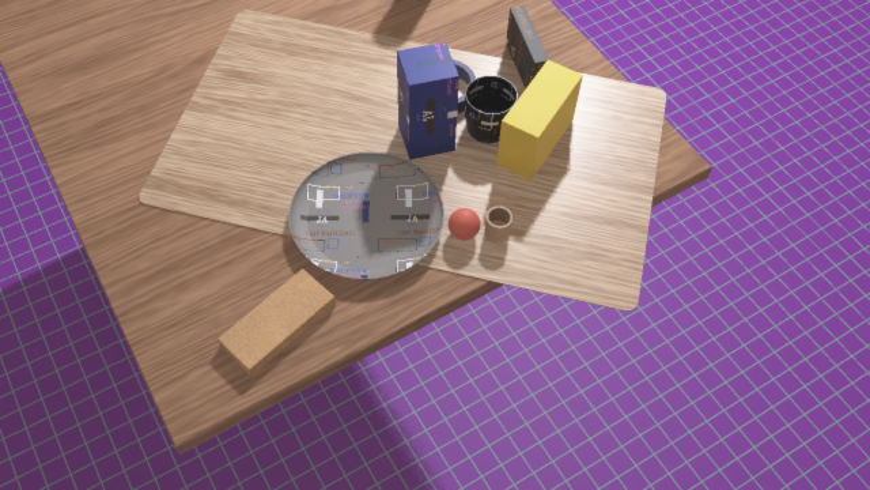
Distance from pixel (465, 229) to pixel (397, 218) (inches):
4 inches
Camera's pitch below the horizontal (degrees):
57 deg
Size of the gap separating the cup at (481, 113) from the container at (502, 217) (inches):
5 inches
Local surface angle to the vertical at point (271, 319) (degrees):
90 deg
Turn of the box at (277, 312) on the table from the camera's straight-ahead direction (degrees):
42 deg
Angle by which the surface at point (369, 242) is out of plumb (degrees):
90 deg
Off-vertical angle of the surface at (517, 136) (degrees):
1 deg
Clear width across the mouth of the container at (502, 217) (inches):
1 inch
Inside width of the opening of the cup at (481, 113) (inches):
3 inches
